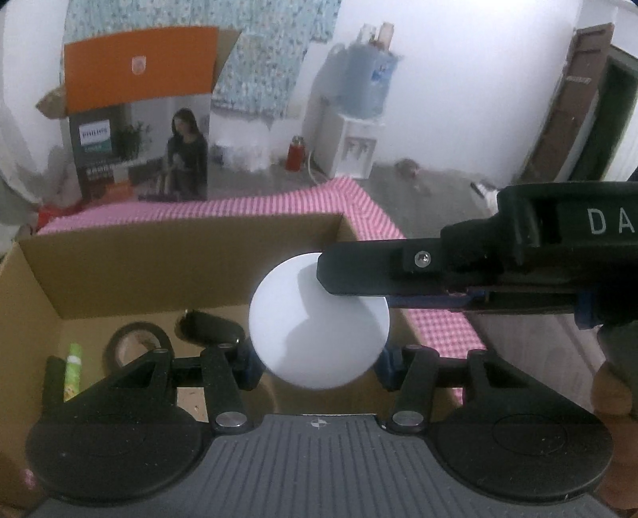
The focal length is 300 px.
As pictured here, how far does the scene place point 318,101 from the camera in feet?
4.734

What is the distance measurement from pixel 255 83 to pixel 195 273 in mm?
1371

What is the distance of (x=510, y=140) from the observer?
6.592ft

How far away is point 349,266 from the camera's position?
97 millimetres

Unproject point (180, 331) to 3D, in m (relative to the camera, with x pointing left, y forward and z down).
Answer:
(0.134, 0.259, 0.065)

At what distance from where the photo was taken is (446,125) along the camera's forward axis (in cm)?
177.3

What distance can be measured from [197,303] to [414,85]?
1.794 m

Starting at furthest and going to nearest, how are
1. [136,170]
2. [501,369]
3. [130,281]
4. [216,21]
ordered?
[216,21] → [136,170] → [130,281] → [501,369]

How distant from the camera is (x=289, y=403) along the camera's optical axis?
234 millimetres

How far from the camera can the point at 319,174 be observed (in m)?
1.552

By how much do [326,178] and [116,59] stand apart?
3.879ft

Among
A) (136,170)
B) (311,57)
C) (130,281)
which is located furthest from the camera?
(311,57)

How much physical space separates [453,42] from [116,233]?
78.91 inches

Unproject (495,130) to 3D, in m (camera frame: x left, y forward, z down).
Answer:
(-1.384, 1.898, -1.053)

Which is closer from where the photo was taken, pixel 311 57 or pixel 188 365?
pixel 188 365

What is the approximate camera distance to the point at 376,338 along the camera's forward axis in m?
0.106

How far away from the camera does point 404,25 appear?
3.981ft

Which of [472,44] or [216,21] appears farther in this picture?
[472,44]

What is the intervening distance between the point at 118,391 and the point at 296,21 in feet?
5.176

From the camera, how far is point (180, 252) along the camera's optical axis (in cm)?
23.0

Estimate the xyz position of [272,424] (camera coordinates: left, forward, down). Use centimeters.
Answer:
(1.1, 6.2, 3.7)

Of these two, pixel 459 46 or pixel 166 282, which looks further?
pixel 459 46

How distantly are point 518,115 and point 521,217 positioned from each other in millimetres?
2686
